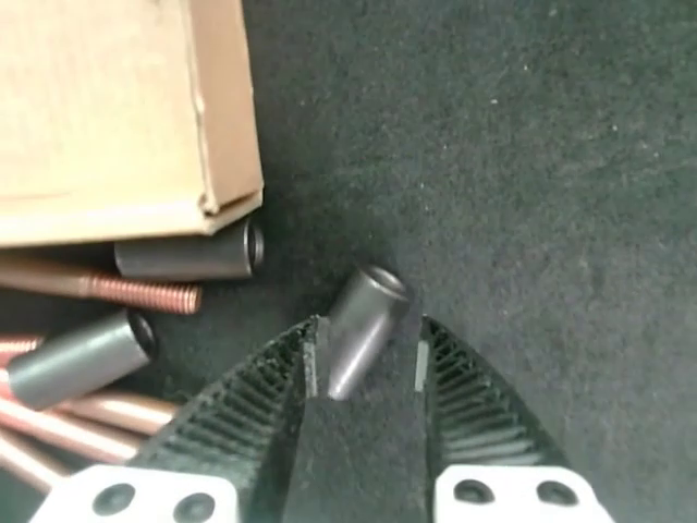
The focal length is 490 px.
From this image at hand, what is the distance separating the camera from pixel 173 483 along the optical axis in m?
0.076

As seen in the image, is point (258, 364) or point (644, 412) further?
point (644, 412)

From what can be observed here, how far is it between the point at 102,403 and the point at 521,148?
14.4 centimetres

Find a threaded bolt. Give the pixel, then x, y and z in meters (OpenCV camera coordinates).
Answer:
(98, 287), at (-0.071, 0.010, 0.144)

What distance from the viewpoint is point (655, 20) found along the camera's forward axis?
124mm

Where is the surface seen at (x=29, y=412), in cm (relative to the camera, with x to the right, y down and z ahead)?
(-9.9, 5.0, 15.7)

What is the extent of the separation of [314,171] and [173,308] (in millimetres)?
58

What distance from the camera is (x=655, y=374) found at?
0.481 ft

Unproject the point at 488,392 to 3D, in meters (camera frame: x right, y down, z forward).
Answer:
(0.029, 0.028, 0.100)

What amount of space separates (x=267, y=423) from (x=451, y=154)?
0.086 m

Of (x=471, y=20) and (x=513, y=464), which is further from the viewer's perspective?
(x=471, y=20)

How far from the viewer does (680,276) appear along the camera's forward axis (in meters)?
0.139

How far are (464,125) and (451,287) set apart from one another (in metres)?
0.046

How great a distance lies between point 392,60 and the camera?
13.2cm

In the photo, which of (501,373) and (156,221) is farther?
(501,373)

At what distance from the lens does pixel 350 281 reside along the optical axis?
0.466ft

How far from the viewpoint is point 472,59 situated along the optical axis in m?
0.130

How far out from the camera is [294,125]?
13.9 cm
